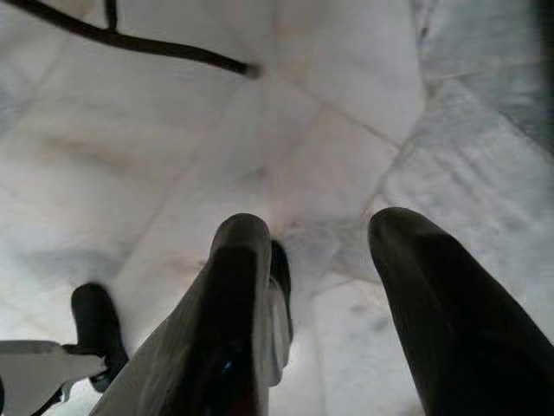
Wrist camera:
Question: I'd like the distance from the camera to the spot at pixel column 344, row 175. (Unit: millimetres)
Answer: 634 mm.

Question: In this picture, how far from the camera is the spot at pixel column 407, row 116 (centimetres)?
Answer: 63.8 cm.

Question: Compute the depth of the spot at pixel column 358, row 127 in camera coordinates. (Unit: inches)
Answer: 25.1 in.

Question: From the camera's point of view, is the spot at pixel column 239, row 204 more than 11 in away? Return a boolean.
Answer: True

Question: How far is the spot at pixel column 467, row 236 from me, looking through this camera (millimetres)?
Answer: 632 mm.

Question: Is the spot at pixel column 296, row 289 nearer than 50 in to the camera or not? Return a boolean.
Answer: True

